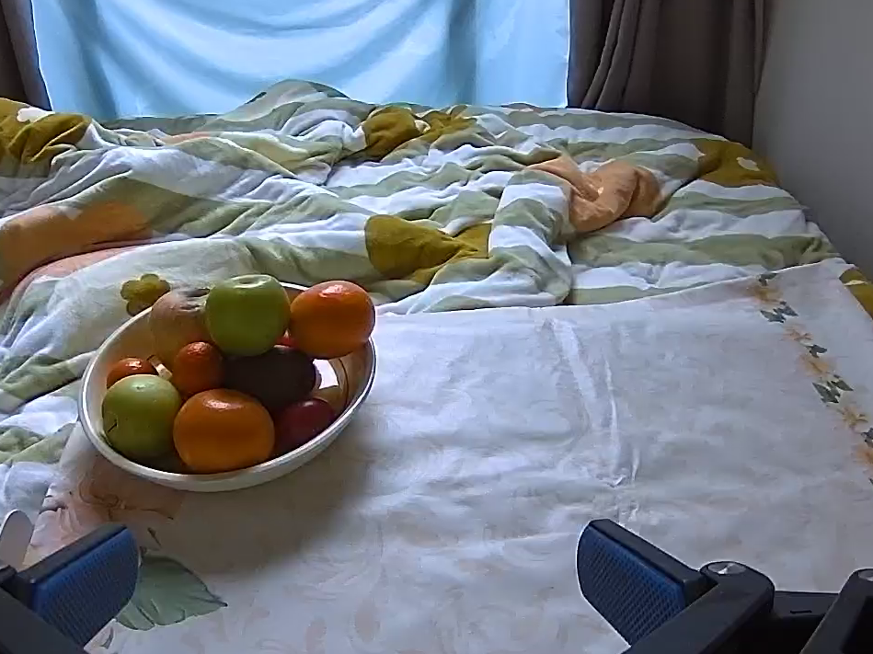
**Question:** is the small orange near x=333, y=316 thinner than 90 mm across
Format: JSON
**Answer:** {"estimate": true}

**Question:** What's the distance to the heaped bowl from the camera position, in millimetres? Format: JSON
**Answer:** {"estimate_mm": 445}

